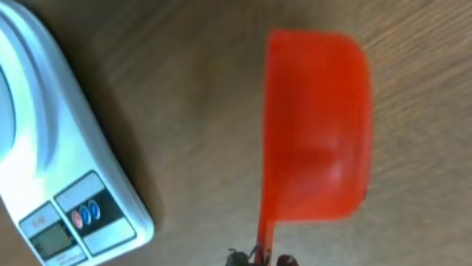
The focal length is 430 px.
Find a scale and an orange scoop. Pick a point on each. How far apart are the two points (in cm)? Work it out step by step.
Scale: at (58, 179), depth ≈ 31.5 cm
Orange scoop: at (318, 106), depth ≈ 10.4 cm
Gap across the image ≈ 17.5 cm
Depth gap = 31.5 − 10.4 = 21.1 cm
Distance = √(gap across the image² + depth gap²) = √(17.5² + 21.1²) = 27.4 cm
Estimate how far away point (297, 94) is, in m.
0.104
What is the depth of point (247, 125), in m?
0.240
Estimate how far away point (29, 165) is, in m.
0.309
